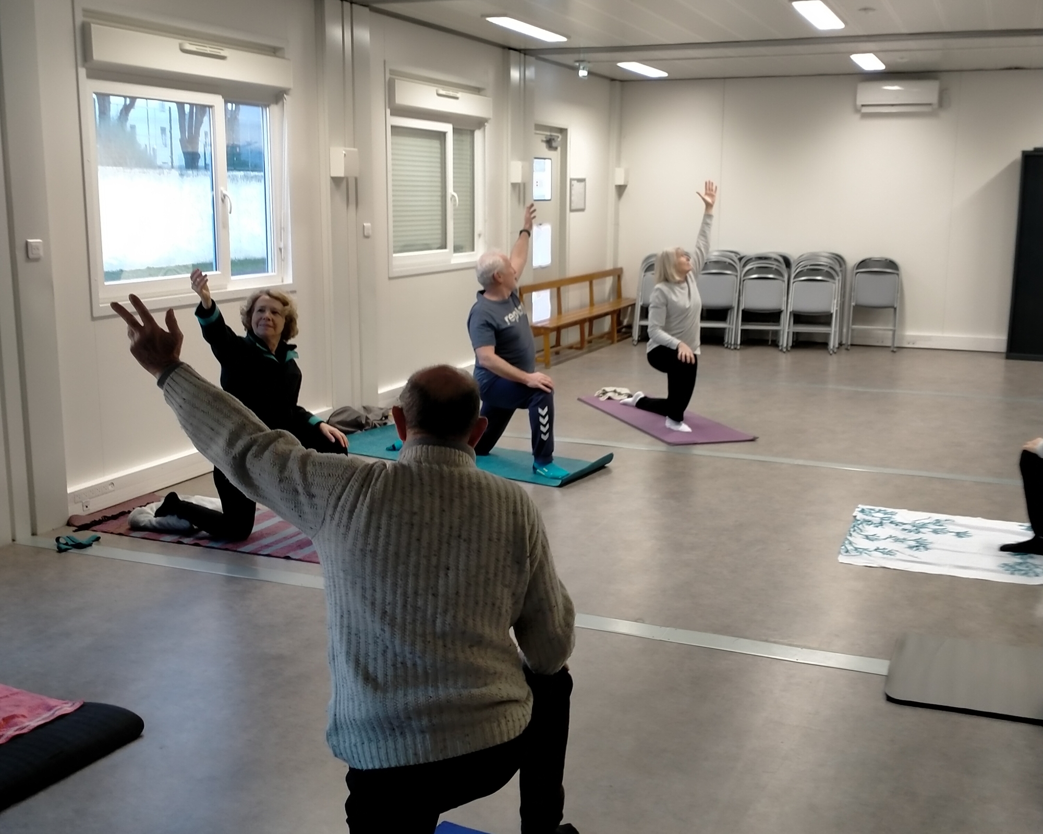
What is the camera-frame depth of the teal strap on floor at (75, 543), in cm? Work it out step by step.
Edge pixels: (55, 544), (100, 539)
Actual size across the line of sight: about 19.7 cm
Size in the image = sqrt((100 - 55)^2 + (544 - 539)^2) = 45 px
Focal length: about 1100 px
Depth = focal length * actual size / size in the image = 1100 * 19.7 / 45 = 481.6 cm
